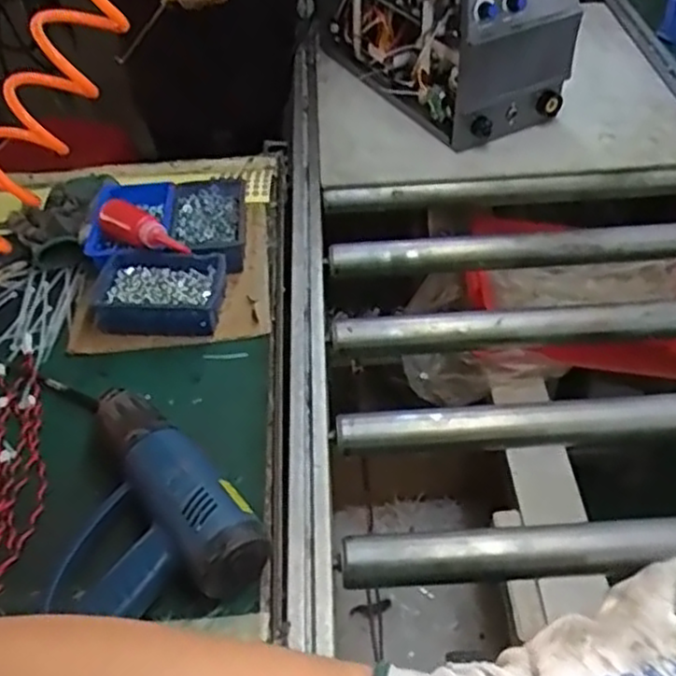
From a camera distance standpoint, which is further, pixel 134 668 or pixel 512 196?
pixel 512 196

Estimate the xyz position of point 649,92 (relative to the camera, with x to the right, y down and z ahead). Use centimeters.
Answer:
(55.2, -43.4, 128.2)

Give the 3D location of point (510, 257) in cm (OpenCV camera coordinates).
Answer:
(24.8, -11.6, 104.0)

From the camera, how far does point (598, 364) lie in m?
1.147

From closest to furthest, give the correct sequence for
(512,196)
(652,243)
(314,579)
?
(314,579)
(652,243)
(512,196)

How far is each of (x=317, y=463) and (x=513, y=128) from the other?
710 millimetres

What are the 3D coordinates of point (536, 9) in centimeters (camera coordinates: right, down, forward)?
(29.4, -48.6, 107.1)

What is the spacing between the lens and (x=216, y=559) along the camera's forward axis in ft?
1.885

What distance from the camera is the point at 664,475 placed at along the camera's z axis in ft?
4.724

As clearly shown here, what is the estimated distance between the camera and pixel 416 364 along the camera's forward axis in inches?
49.81

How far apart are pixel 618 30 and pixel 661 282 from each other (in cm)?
60.0

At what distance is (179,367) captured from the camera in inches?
32.12

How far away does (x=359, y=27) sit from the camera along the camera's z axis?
4.598ft

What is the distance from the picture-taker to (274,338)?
0.846 meters

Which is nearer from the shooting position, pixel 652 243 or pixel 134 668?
pixel 134 668

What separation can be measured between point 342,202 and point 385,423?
1.511ft

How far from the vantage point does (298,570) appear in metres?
0.662

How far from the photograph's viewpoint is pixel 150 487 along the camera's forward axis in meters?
0.637

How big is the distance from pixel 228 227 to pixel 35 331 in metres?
0.274

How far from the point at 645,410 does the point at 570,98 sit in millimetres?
703

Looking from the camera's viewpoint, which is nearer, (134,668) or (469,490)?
(134,668)

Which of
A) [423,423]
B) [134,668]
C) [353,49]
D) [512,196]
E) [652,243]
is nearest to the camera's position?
[134,668]

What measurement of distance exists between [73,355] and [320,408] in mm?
301
